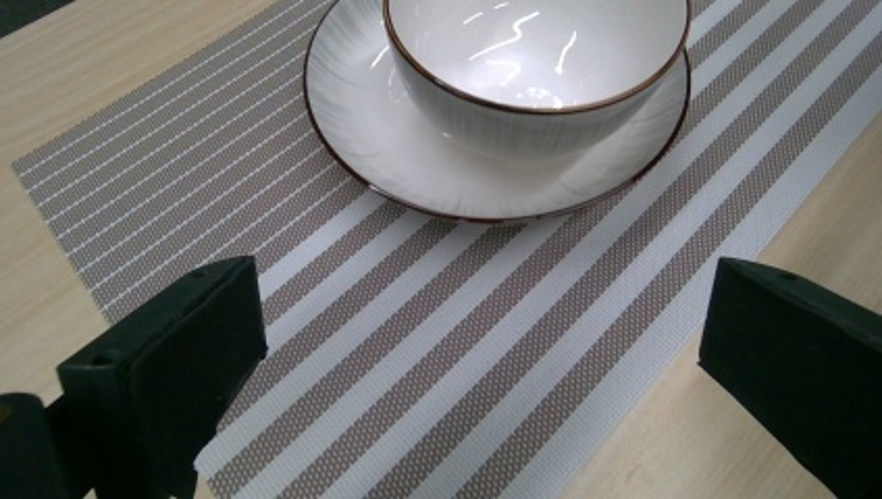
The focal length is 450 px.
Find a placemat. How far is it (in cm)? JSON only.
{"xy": [475, 339], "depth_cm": 19.0}
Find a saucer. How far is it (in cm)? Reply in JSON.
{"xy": [460, 184], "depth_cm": 21.3}
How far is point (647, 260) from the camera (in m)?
0.201
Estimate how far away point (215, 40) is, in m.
0.275
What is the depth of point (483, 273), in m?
0.202
